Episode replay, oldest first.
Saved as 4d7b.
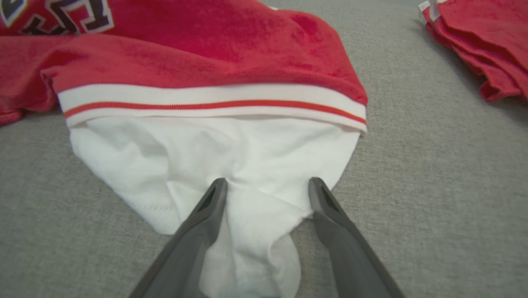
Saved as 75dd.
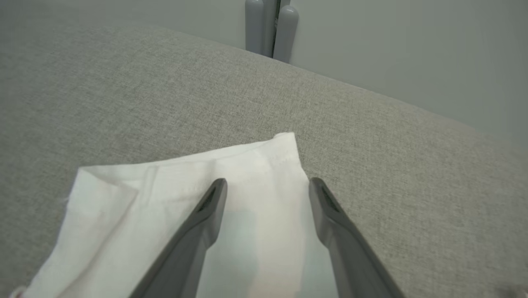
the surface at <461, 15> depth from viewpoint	304mm
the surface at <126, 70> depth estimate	133mm
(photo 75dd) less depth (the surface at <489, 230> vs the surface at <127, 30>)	the surface at <489, 230>
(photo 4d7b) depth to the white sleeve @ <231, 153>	101mm
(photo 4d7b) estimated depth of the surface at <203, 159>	98mm
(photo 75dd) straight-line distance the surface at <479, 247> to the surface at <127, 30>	266mm
